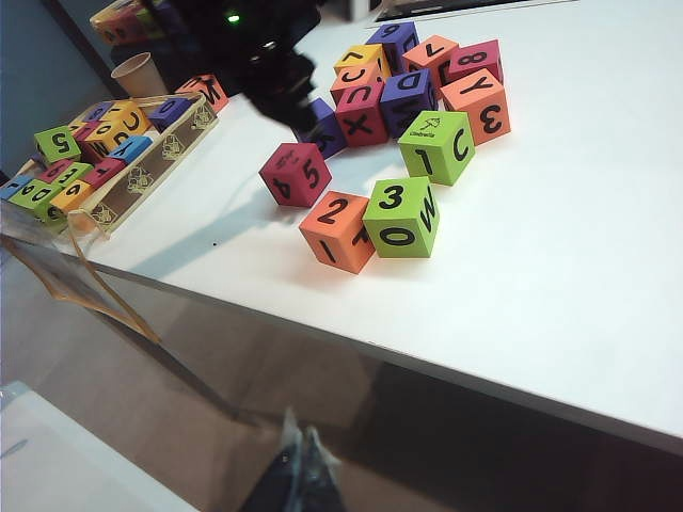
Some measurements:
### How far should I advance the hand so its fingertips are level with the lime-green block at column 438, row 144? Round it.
38 centimeters.

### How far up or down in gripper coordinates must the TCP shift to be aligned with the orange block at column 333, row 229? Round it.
Down 12 centimeters.

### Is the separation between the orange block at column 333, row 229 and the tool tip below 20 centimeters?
no

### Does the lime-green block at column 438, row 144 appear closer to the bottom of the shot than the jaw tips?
No.

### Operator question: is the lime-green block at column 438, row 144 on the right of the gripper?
yes

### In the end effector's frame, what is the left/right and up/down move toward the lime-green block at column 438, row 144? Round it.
Right 8 centimeters; down 7 centimeters.

